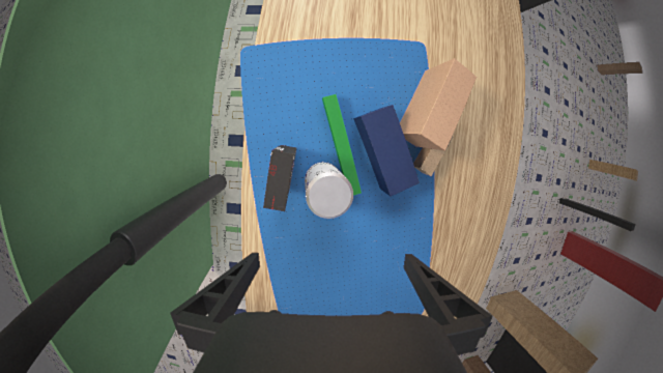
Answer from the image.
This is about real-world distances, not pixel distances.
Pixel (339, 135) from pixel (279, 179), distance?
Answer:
approx. 16 cm
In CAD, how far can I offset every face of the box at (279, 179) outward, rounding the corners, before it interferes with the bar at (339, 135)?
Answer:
approx. 7 cm
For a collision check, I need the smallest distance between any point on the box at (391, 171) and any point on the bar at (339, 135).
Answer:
approx. 2 cm
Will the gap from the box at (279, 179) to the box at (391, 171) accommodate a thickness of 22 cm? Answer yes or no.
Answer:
no
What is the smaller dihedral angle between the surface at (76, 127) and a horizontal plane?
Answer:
approx. 90°
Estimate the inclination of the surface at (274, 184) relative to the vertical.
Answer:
approx. 90°
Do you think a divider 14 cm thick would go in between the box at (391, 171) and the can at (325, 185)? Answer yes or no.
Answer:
no
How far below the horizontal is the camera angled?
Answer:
approx. 76°
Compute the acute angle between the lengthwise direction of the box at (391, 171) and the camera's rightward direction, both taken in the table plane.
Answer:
approx. 68°
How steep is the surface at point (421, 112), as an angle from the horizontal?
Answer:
approx. 90°
